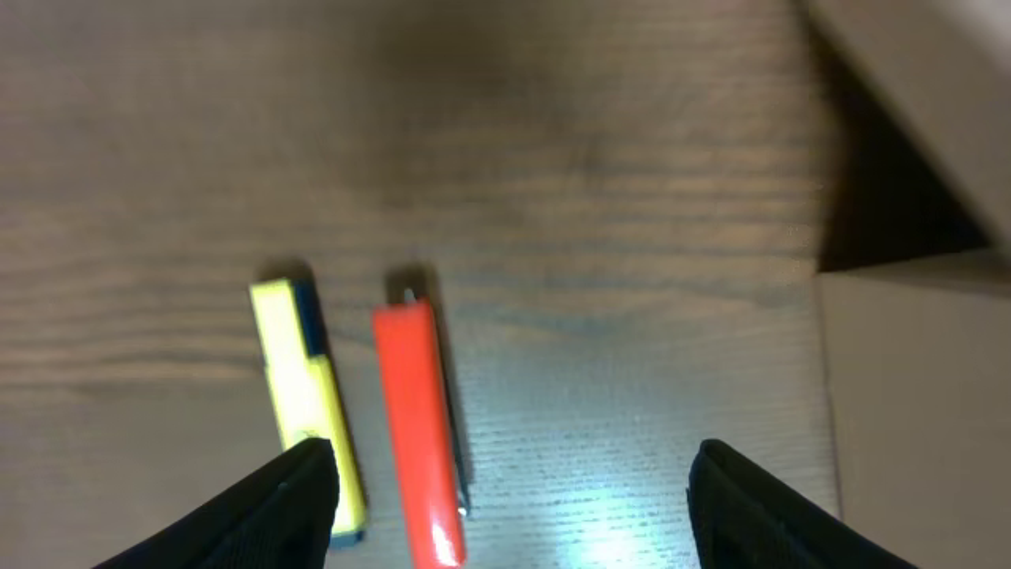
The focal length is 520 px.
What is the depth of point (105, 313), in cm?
22.3
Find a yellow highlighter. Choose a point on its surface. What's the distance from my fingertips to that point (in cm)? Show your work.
Where the fingertips would meet: at (504, 467), depth ≈ 9.5 cm
Yellow highlighter: at (286, 305), depth ≈ 20.6 cm
Forward = object depth - fingertip depth = 20.6 - 9.5 = 11.1 cm
Right of the fingertips ≈ -8.9 cm
Down from the fingertips ≈ -2.5 cm
Straight-line distance = sqrt(forward^2 + right^2 + down^2) = sqrt(11.1^2 + (-8.9)^2 + (-2.5)^2) = 14.4 cm
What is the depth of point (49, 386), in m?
0.23
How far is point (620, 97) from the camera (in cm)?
21.8
